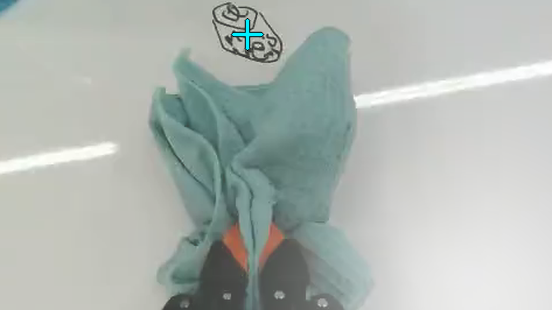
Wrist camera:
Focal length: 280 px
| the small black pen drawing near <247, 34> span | 6.9 cm. |
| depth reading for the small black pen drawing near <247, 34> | 24.7 cm. |
